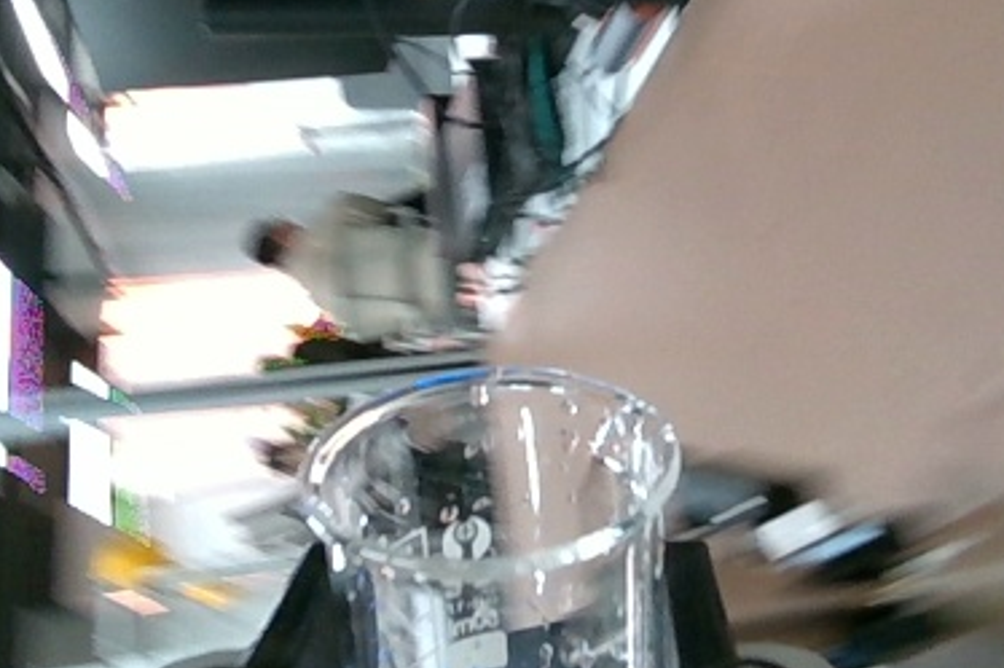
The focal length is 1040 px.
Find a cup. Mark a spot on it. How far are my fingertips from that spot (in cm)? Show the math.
Where the fingertips would meet: pixel (510, 585), depth ≈ 16.4 cm
Cup: pixel (484, 505), depth ≈ 16.3 cm
Ahead = object depth - fingertip depth = 16.3 - 16.4 = -0.1 cm
Right of the fingertips ≈ -0.4 cm
Down from the fingertips ≈ -1.3 cm
Total distance = √(ahead² + right² + down²) = √((-0.1)² + (-0.4)² + (-1.3)²) = 1.4 cm
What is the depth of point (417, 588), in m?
0.125
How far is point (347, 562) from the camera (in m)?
0.132
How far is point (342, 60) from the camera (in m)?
1.155
